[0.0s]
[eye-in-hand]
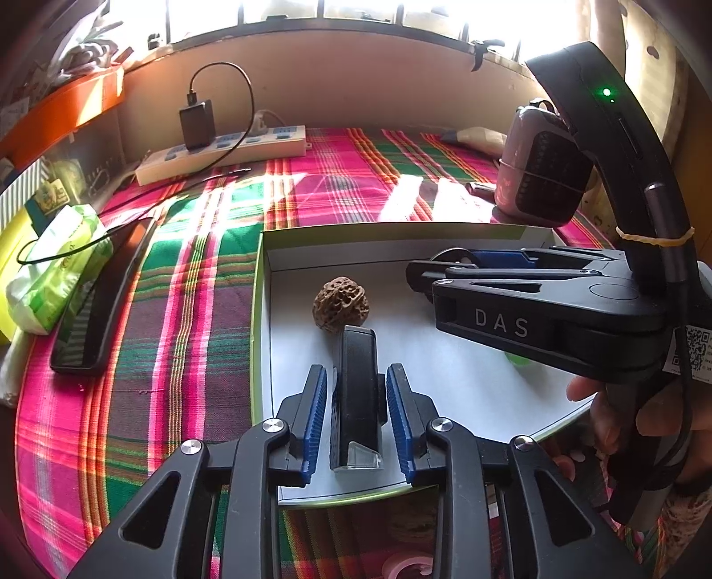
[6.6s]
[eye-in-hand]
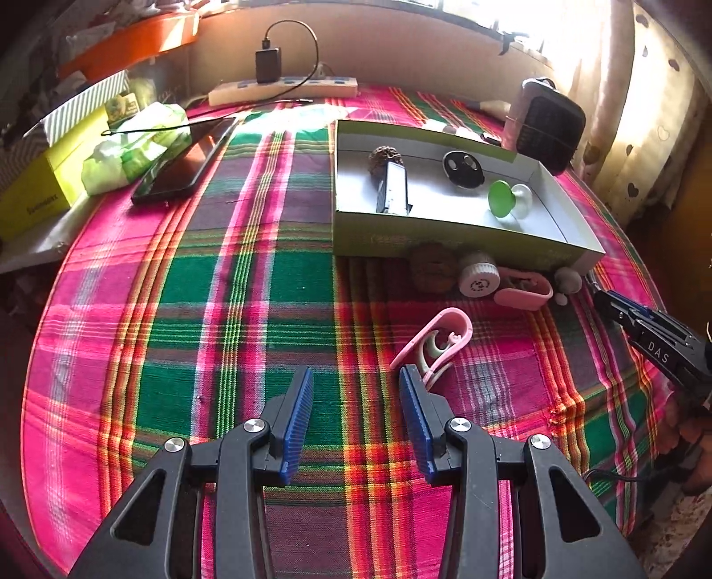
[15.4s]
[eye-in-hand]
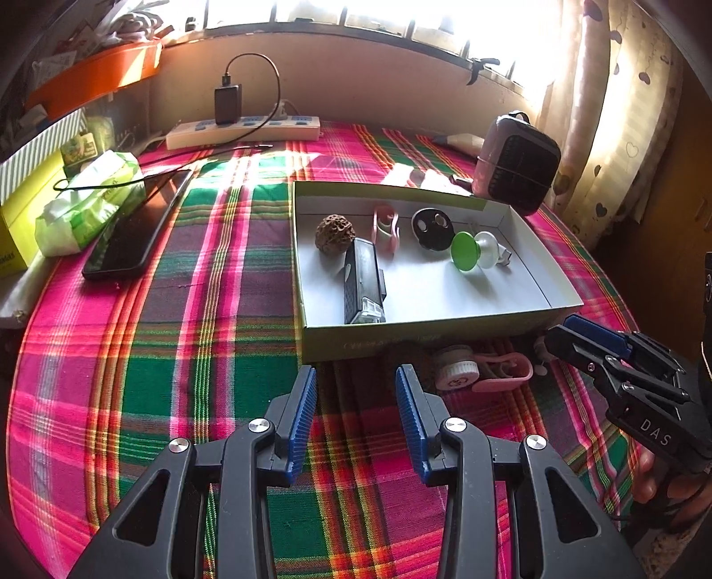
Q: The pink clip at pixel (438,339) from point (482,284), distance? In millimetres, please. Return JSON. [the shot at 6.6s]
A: {"result_mm": 46}
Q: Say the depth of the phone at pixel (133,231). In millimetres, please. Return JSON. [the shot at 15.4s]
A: {"result_mm": 183}
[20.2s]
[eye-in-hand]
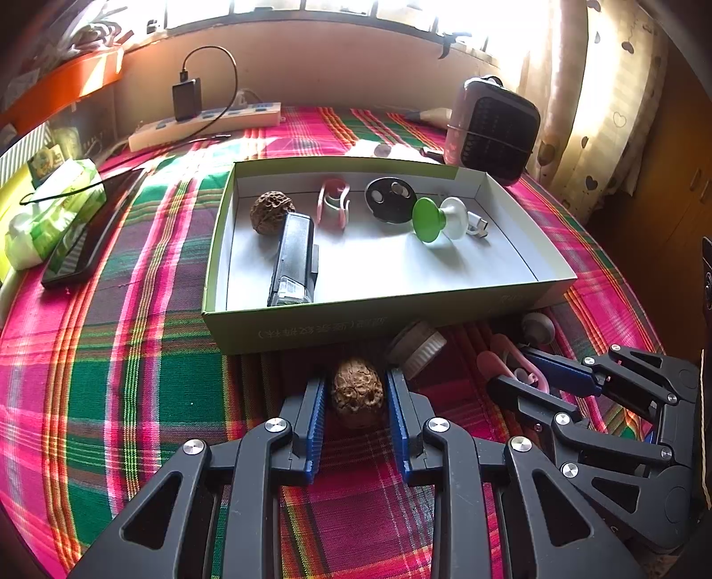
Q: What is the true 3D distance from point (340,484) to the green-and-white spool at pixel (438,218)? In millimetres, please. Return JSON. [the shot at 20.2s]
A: {"result_mm": 168}
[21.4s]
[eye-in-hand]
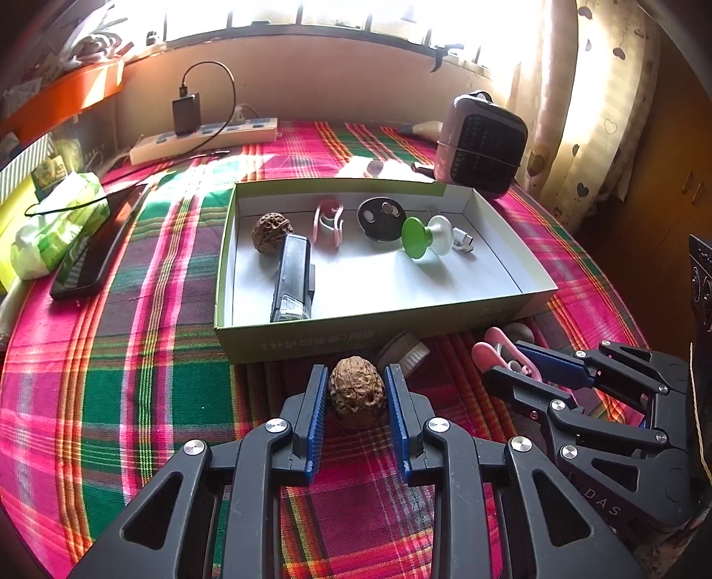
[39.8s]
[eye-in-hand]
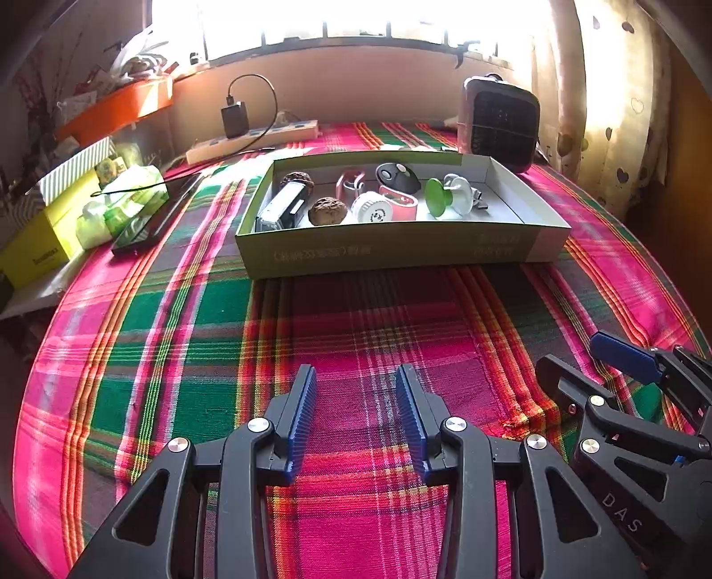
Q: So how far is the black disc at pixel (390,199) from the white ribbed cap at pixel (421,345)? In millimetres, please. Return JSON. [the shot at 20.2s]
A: {"result_mm": 129}
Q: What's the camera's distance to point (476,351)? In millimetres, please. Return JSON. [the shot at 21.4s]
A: {"result_mm": 140}
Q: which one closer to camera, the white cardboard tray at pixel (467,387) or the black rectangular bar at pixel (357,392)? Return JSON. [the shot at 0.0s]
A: {"result": "black rectangular bar"}
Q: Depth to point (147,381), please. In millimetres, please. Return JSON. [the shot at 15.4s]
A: {"result_mm": 122}
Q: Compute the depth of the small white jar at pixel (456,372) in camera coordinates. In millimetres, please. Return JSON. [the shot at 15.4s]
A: {"result_mm": 138}
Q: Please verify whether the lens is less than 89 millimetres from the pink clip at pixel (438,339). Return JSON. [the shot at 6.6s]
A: {"result": false}
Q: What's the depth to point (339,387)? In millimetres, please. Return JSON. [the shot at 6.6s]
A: {"result_mm": 129}
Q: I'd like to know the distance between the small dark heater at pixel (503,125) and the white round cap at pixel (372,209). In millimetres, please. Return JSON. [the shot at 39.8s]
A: {"result_mm": 256}
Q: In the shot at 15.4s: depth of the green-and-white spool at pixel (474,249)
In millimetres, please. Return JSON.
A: {"result_mm": 205}
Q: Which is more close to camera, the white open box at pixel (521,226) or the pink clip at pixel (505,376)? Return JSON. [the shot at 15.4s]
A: {"result": "pink clip"}
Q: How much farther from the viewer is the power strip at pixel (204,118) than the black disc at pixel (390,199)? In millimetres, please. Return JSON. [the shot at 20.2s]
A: {"result_mm": 91}
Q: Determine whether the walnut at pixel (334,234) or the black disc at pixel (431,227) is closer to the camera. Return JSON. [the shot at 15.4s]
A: {"result": "walnut"}
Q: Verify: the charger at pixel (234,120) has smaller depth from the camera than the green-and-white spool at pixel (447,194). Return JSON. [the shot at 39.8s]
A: {"result": false}
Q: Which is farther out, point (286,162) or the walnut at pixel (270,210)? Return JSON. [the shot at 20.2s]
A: {"result": "point (286,162)"}
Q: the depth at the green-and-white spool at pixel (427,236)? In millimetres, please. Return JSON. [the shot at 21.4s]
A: {"result_mm": 196}
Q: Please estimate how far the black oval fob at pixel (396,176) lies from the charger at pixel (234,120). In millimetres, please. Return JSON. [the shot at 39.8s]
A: {"result_mm": 365}
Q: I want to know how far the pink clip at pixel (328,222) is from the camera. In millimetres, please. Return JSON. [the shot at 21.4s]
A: {"result_mm": 211}
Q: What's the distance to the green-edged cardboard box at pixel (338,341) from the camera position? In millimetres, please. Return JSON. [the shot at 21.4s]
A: {"result_mm": 141}
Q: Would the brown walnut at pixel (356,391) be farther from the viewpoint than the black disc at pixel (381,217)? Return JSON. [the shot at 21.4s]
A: {"result": false}
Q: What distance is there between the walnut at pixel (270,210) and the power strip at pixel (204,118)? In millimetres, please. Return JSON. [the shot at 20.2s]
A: {"result_mm": 303}
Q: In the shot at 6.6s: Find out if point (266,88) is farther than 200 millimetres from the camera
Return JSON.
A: {"result": true}
